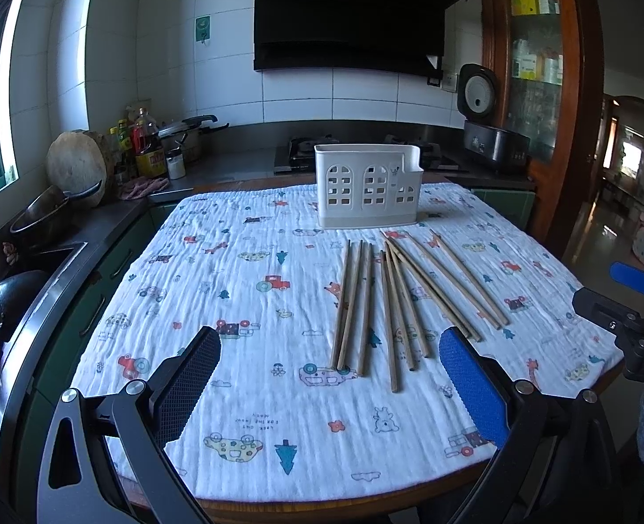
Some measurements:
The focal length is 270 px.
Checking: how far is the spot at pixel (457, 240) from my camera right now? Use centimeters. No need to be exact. 45cm or so.
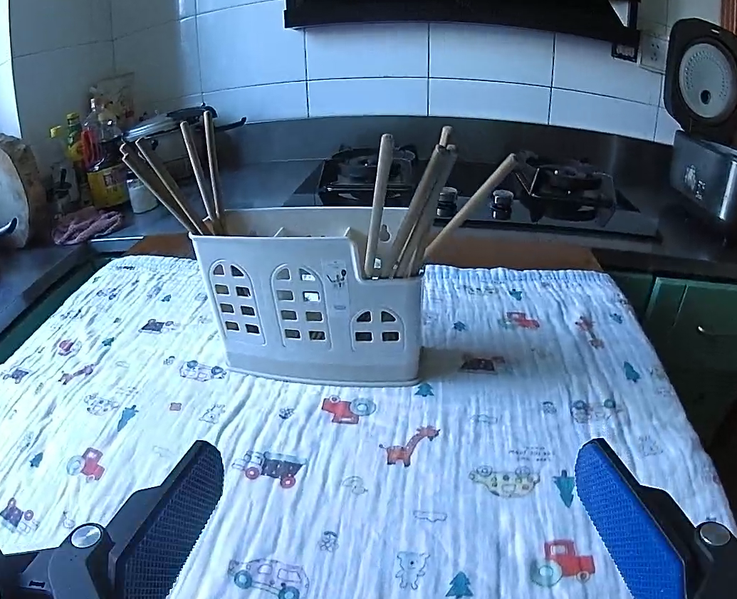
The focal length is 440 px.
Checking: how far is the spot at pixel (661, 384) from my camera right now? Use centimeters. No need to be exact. 36cm or so.
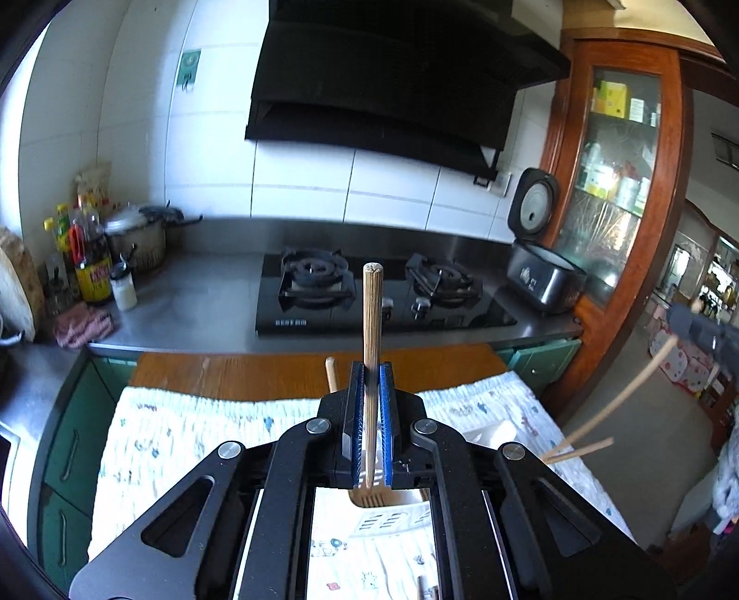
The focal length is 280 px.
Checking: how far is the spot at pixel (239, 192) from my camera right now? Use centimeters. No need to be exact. 83cm or so.
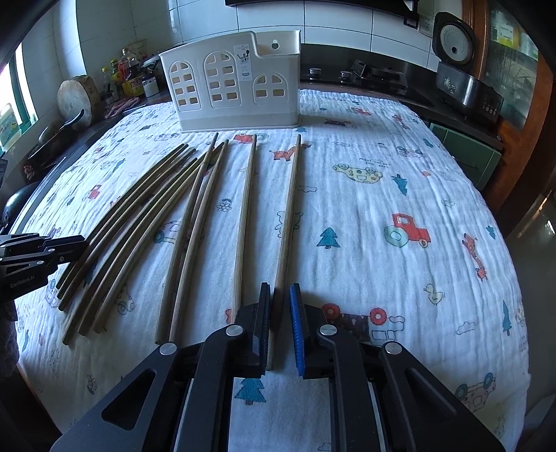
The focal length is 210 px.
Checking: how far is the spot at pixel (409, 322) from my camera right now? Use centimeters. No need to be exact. 11cm or so.
